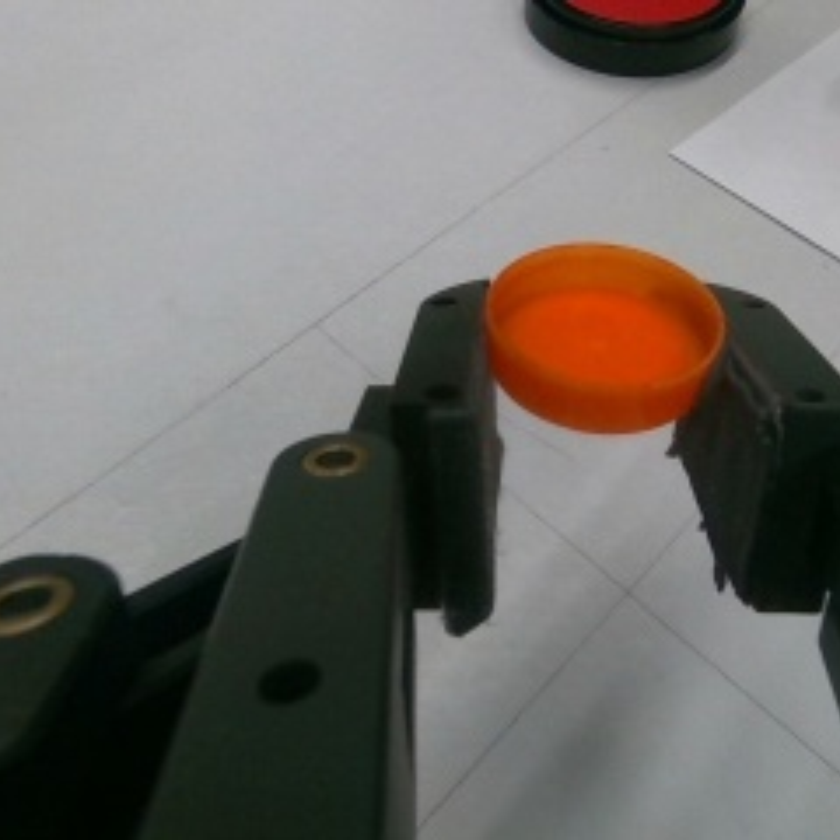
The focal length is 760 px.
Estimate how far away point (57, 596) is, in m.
0.060
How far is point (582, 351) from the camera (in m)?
0.103
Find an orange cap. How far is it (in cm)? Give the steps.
Position in the image: (603, 334)
Edges: (491, 337), (726, 337)
Apparent size = 726 - 491 = 235 px
Real size ≈ 3.1 cm
Depth = focal length * real size / apparent size = 760 * 3.1 / 235 = 10.0 cm
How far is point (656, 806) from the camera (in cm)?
12.0
